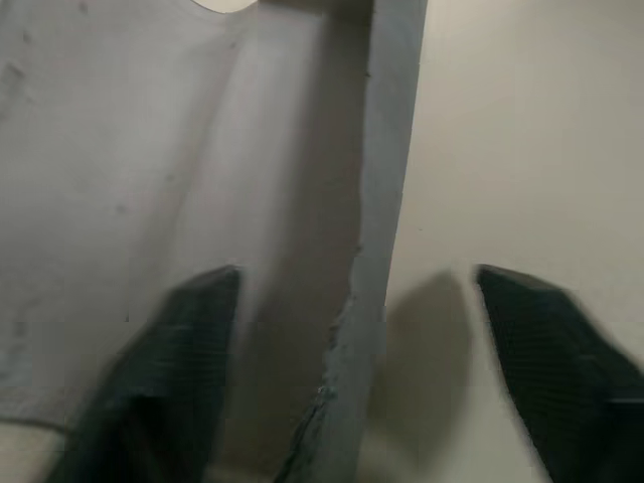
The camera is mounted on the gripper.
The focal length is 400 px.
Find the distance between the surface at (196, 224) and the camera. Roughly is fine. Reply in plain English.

The camera is separated from the surface at (196, 224) by 0.11 meters.

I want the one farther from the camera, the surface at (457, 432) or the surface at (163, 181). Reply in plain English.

From the camera's viewpoint, the farther of the surface at (457, 432) and the surface at (163, 181) is the surface at (163, 181).

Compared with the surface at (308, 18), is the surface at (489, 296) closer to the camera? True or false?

True

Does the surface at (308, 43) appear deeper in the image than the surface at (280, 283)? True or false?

True

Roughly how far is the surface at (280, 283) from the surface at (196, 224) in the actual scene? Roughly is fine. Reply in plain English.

The surface at (280, 283) and the surface at (196, 224) are 0.03 meters apart.

